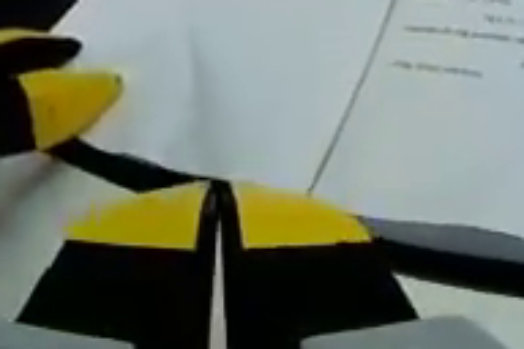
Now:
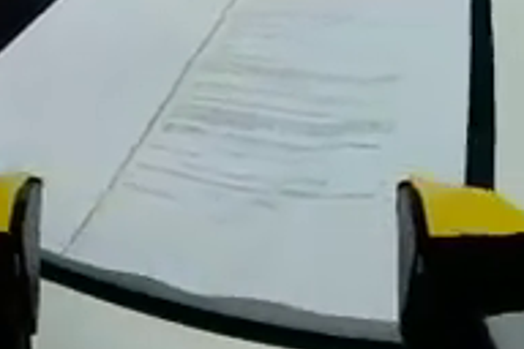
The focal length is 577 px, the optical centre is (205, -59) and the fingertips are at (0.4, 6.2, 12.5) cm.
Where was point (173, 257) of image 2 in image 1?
[509, 187]
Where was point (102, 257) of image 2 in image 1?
[385, 198]
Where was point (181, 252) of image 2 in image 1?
[520, 173]
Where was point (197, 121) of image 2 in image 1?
out of view
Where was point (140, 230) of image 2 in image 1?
[444, 139]
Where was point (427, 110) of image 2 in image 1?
out of view
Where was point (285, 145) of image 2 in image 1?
out of view
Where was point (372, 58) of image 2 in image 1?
out of view
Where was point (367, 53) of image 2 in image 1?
out of view
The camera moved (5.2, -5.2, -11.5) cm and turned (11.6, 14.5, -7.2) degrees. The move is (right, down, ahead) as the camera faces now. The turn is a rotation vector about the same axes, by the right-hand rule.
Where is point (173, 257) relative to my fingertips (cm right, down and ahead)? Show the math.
Same point in image 1: (509, 187)
Lens distortion: too large to triangulate
Depth ≈ 24.2 cm
Right of the camera ≈ -1.5 cm
Down from the camera ≈ 14.9 cm
From the fingertips = (right, down, depth) - fingertips = (-1.5, 14.9, 24.2) - (0.4, 6.2, 12.5) = (-1.9, 8.7, 11.7) cm
Would the fingertips close on that exact spot? no
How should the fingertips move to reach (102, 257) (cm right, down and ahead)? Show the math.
Same point in image 1: (385, 198)
Lens distortion: too large to triangulate
Depth ≈ 24.7 cm
Right of the camera ≈ -5.0 cm
Down from the camera ≈ 15.4 cm
From the fingertips = (right, down, depth) - fingertips = (-5.0, 15.4, 24.7) - (0.4, 6.2, 12.5) = (-5.4, 9.2, 12.2) cm
Would the fingertips close on that exact spot? no
